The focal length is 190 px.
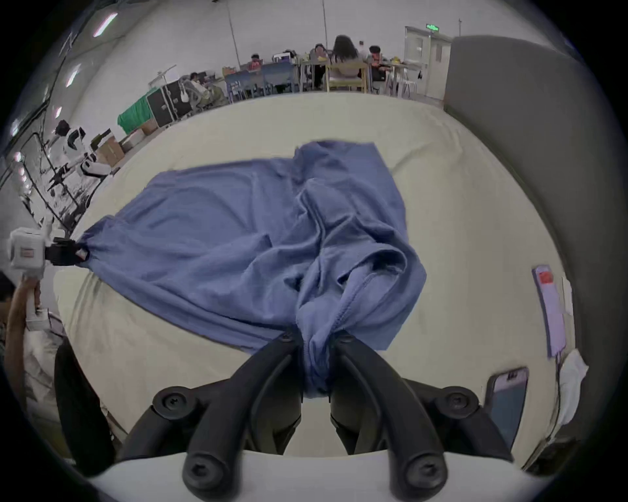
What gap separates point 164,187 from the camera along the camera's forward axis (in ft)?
1.162

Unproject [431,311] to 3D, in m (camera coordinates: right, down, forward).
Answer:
(0.131, 0.067, 0.173)

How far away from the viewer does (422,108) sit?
629mm

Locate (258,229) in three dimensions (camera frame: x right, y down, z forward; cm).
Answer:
(-6.8, -2.7, 22.2)

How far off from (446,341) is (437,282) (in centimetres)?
7.1

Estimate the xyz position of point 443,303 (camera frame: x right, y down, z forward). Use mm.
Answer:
(149, 60, 176)

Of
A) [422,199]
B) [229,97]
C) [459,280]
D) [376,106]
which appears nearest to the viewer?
[459,280]

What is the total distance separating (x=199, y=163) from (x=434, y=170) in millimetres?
569

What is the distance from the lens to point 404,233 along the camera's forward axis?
225mm

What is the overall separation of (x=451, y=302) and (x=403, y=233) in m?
0.107

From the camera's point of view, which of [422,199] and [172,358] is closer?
[172,358]

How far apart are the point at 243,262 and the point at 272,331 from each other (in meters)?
0.076

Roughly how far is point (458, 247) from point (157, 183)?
0.668m

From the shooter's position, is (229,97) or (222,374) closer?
(222,374)

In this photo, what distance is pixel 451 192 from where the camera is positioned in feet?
0.899

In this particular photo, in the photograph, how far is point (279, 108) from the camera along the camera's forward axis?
0.648 meters

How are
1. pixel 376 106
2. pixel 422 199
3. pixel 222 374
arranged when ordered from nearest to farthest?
pixel 222 374 < pixel 422 199 < pixel 376 106

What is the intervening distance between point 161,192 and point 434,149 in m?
0.692

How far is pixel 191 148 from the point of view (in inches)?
19.44

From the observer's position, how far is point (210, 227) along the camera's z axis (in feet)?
0.800

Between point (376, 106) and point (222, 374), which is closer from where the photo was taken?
point (222, 374)

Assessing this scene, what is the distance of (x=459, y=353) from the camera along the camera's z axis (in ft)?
0.468

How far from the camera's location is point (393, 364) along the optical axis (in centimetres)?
15.0
